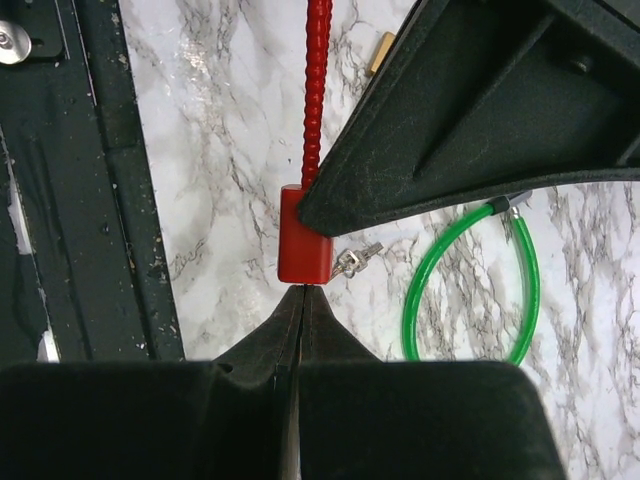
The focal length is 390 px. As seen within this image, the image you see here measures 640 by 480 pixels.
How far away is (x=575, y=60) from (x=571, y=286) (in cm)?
51.4

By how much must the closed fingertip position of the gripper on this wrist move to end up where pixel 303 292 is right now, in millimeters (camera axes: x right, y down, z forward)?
(0, -3, -18)

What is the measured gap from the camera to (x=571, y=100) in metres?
0.100

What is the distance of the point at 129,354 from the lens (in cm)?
31.1

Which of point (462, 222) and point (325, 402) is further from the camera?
point (462, 222)

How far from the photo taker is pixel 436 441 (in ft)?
0.101

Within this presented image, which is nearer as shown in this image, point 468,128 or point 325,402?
point 325,402

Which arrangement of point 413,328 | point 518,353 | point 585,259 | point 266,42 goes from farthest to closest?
point 585,259, point 518,353, point 413,328, point 266,42

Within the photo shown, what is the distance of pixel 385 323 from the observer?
0.403m

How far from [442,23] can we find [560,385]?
22.15 inches

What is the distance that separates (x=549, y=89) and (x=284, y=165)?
0.275m

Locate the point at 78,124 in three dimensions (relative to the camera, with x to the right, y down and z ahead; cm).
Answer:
(-18.4, -8.8, 29.2)

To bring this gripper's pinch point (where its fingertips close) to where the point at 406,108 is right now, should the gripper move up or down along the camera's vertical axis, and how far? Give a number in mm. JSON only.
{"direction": "up", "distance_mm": 55}

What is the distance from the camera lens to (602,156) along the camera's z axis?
0.104 meters

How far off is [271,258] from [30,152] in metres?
0.197

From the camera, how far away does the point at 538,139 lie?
0.345ft

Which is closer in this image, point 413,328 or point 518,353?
point 413,328

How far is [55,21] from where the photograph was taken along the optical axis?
0.281 meters

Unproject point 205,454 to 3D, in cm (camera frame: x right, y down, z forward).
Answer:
(-1.0, 1.7, 3.2)

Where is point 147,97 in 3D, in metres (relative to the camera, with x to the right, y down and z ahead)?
(-0.139, -0.115, 0.309)

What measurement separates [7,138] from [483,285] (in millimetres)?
464

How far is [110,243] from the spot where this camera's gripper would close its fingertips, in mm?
222

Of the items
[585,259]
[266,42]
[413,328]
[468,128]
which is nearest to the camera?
[468,128]

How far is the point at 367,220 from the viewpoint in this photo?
0.119 metres

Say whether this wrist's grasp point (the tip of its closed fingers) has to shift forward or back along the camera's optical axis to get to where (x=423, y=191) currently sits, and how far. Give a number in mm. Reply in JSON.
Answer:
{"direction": "back", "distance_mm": 35}

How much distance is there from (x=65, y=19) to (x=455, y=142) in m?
0.321

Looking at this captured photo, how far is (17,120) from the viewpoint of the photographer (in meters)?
0.275
